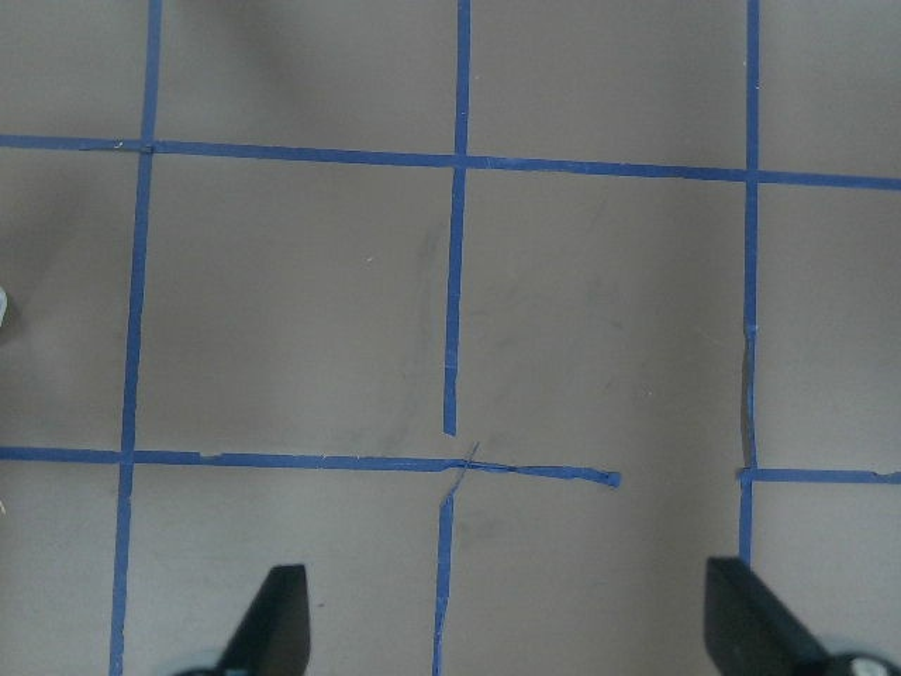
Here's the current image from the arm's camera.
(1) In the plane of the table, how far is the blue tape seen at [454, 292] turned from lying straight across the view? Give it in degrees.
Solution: 88
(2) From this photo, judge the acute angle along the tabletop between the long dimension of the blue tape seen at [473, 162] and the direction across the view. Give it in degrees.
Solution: 2
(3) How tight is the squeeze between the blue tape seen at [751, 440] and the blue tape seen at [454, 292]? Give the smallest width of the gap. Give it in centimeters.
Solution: 23
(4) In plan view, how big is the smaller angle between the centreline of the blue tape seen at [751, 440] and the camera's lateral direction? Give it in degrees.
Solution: 89
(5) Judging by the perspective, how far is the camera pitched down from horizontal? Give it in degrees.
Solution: 87
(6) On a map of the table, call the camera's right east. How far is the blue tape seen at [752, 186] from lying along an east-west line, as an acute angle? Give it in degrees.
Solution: 89
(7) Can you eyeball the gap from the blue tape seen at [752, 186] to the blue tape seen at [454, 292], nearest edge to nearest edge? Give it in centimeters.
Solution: 22
